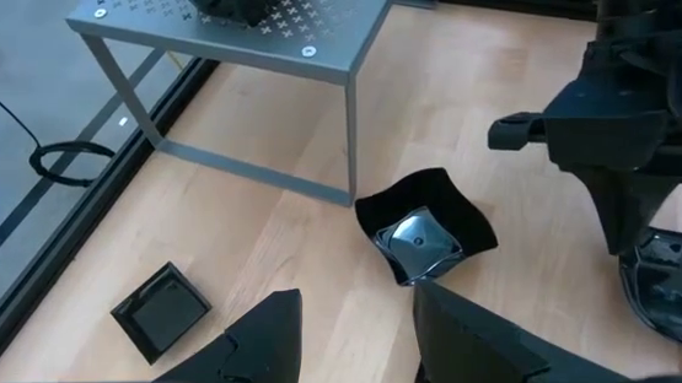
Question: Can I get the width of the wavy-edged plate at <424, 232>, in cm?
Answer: 8.2 centimetres

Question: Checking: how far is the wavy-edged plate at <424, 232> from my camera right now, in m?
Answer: 0.343 metres

